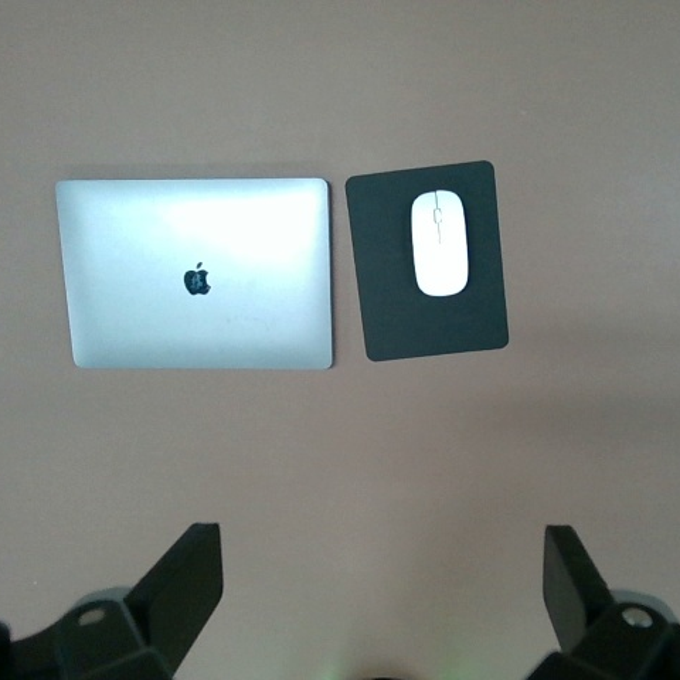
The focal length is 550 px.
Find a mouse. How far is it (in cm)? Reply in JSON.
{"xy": [438, 216], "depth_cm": 59.2}
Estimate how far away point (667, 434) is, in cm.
64.6
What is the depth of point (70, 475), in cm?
66.8
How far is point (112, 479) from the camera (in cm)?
66.8
